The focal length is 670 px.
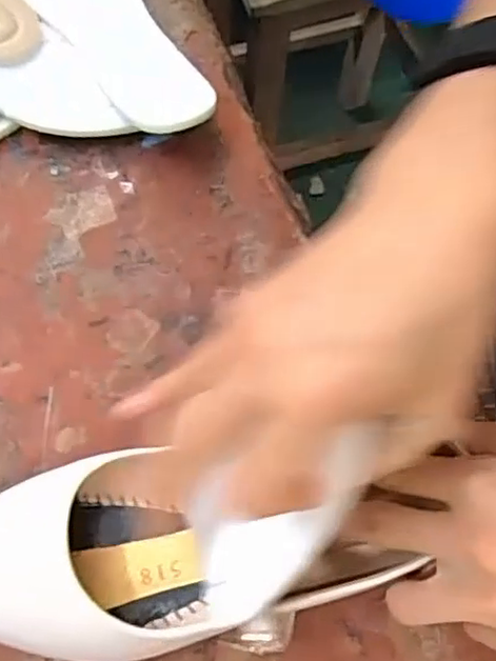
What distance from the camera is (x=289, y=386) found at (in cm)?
19.8

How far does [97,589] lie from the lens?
316 mm

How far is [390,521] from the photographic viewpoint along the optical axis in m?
0.276

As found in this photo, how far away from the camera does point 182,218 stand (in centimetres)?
39.5

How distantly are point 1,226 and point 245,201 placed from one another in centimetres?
14.6

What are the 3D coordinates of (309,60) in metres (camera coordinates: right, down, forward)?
(0.098, -0.450, 1.147)

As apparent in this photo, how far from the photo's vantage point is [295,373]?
0.198 m

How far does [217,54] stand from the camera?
44.6 centimetres

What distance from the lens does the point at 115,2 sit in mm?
439

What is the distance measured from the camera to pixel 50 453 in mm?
343

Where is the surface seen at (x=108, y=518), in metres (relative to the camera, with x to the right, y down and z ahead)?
(-0.071, 0.095, 0.327)

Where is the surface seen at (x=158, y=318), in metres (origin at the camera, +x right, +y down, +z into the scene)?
(-0.052, -0.006, 0.374)

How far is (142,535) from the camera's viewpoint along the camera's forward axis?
0.324 metres
